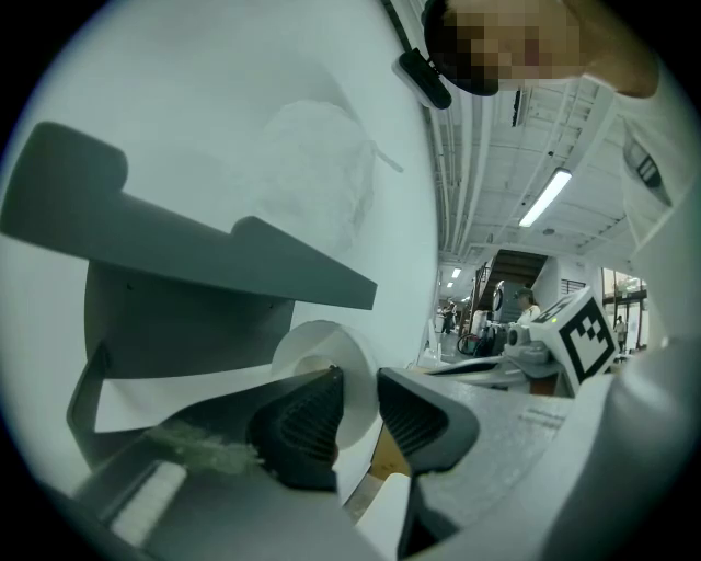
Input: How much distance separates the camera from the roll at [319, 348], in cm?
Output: That's 10.7cm.
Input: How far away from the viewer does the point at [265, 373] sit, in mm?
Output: I'd say 147mm.
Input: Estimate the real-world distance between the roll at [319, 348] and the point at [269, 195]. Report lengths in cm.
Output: Close to 13.0cm.
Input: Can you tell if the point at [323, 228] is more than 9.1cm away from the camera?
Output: Yes.
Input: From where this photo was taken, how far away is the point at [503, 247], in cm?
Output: Roughly 260.1cm from the viewpoint.
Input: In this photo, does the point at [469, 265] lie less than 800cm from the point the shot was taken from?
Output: Yes.
